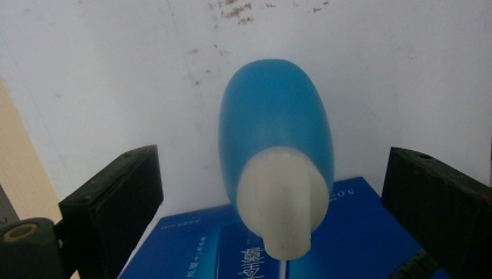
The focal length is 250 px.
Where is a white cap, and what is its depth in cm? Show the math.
Location: (282, 188)
Endpoints: (251, 158), (310, 234)
Size in pixels = √((310 − 251)² + (234 − 158)²) = 96 px
Actual size ≈ 3.2 cm
Depth = focal length × actual size ÷ size in pixels = 250 × 3.2 ÷ 96 = 8.3 cm
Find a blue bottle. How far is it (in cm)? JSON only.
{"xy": [275, 149], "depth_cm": 9.0}
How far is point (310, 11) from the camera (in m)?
0.241
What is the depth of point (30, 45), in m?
0.256
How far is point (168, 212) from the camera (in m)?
0.307
